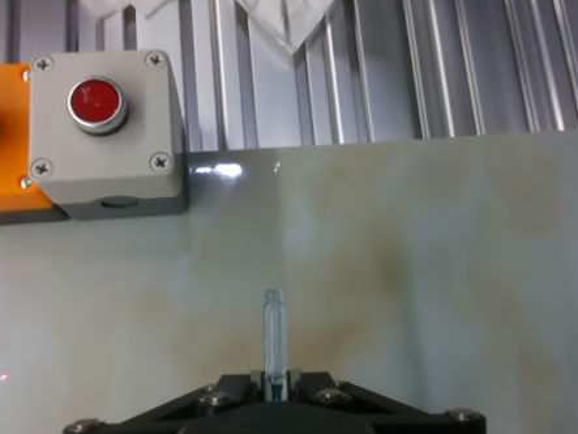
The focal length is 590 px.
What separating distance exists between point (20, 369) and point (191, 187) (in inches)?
6.01

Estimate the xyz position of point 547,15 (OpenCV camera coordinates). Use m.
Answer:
(0.195, -0.152, 0.450)

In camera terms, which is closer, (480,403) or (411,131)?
(480,403)

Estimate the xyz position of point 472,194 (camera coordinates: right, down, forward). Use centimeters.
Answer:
(12.7, -1.6, 40.8)

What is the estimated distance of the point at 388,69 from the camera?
429mm

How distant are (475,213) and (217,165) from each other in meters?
0.180

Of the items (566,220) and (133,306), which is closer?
(133,306)

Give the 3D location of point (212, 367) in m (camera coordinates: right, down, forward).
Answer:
(-0.048, 0.094, 0.368)

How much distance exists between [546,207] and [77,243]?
316mm

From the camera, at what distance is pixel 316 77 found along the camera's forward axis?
423mm

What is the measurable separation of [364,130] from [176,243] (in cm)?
15.3

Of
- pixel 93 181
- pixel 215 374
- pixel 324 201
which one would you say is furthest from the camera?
pixel 324 201

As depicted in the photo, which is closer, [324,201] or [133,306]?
[133,306]

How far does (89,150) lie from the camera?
1.013ft

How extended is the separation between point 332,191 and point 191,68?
0.435ft

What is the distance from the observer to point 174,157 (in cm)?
31.7

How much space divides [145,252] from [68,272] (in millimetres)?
49

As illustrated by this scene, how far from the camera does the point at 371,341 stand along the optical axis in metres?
0.379

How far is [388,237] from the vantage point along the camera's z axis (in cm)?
39.7

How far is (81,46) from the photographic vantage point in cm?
41.5

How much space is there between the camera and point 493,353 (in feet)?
1.257

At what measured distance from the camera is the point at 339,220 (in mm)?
397

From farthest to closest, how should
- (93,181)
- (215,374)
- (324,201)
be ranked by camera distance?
1. (324,201)
2. (215,374)
3. (93,181)
